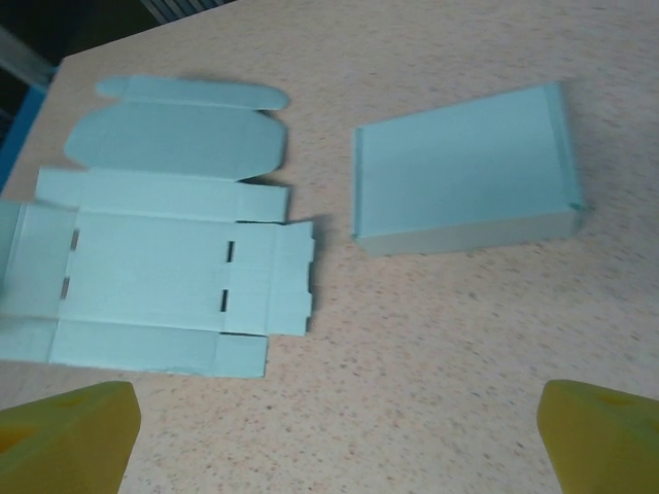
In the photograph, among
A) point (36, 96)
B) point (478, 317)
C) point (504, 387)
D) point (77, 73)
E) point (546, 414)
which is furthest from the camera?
point (36, 96)

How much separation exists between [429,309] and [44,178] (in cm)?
36.9

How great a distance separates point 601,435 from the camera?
0.239 ft

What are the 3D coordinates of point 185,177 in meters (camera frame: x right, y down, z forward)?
(-0.140, -0.071, 0.388)

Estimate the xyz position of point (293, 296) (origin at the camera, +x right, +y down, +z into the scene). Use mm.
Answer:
(-32, 39, 347)

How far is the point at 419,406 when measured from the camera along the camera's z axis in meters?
0.280

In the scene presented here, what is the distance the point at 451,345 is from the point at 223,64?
17.56 inches

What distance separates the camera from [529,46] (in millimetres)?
347

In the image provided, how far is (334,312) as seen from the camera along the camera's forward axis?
33.1cm

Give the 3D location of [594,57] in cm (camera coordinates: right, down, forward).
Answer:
(21.2, -15.6, 32.0)

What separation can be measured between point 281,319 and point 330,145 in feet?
0.576

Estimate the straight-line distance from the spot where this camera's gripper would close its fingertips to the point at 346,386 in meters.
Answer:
0.223

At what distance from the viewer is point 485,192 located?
0.895 feet

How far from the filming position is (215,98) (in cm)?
44.3

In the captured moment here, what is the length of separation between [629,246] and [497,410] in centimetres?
13.9

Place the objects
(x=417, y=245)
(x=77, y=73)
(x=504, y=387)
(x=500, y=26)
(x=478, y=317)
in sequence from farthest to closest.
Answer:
(x=77, y=73) → (x=500, y=26) → (x=417, y=245) → (x=478, y=317) → (x=504, y=387)

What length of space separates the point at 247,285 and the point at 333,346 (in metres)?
0.097

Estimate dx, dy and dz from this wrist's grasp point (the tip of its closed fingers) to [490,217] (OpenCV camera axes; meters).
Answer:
(0.104, -0.057, 0.173)

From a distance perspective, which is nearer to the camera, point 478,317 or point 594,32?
point 478,317

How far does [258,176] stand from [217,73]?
7.57 inches

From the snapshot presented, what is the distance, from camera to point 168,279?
366mm

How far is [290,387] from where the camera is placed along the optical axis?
32.3 centimetres

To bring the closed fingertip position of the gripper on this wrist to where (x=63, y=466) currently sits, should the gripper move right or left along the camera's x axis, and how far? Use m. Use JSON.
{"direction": "left", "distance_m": 0.048}

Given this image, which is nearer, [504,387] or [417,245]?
[504,387]

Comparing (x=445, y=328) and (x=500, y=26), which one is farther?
(x=500, y=26)

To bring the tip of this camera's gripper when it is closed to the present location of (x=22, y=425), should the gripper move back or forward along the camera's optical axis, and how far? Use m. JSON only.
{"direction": "back", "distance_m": 0.023}

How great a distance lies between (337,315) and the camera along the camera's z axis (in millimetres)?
329
